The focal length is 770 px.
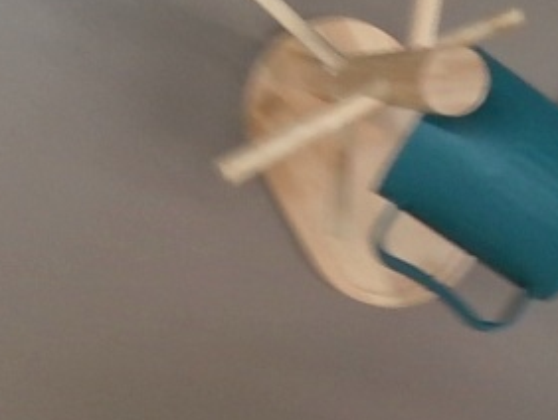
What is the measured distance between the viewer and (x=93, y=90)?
1.761ft

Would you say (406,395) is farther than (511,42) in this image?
Yes

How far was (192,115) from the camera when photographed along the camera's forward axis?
54.8 cm

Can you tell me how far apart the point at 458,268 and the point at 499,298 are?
1.93 inches

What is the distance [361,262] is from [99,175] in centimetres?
19.8

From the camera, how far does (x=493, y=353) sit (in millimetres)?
608

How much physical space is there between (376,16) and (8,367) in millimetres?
366

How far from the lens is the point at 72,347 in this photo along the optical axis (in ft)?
1.849

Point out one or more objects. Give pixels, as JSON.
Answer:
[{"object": "handle", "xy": [434, 282]}]

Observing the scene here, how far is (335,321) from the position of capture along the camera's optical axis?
586mm

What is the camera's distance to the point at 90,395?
1.875ft

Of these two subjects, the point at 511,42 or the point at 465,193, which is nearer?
the point at 465,193

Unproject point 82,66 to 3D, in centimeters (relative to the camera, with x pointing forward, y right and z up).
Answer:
(53.3, -13.2, 9.6)

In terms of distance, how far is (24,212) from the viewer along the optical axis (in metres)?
0.544

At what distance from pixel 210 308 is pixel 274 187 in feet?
0.337

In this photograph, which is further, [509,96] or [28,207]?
[28,207]

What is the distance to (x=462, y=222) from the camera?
1.095 ft

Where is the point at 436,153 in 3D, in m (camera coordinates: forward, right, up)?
(0.324, 0.066, 0.023)
